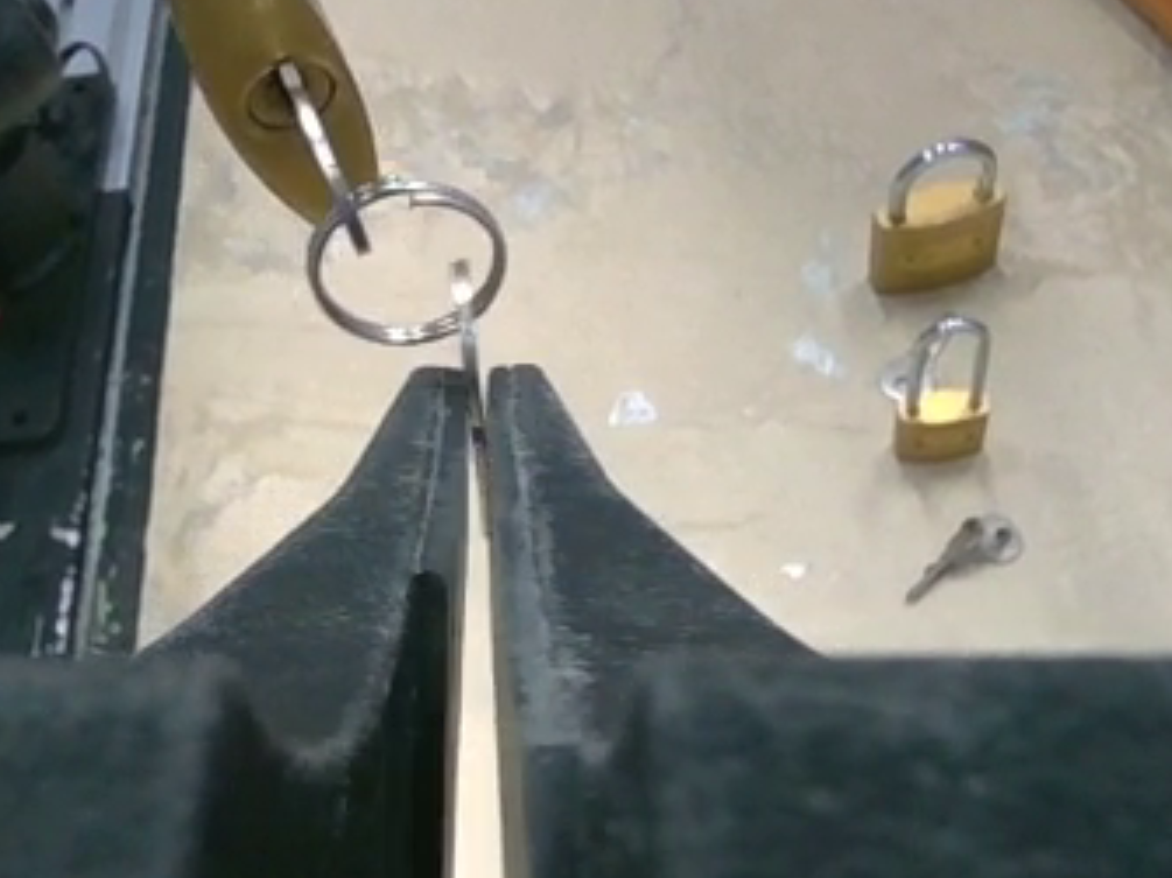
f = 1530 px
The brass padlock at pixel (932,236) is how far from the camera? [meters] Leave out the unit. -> 0.547
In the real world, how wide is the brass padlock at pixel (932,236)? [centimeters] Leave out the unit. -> 4.7
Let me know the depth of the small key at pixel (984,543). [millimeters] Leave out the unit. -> 501
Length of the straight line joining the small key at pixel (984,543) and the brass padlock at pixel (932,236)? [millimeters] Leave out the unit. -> 112
